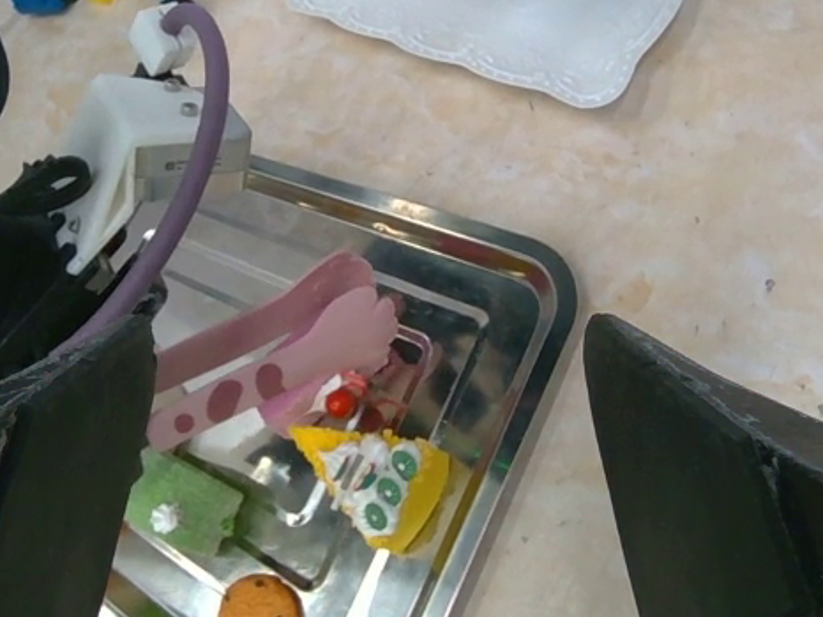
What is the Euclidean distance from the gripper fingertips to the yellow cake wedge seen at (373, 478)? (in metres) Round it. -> 0.19
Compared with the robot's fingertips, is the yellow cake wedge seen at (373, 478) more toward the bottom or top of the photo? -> bottom
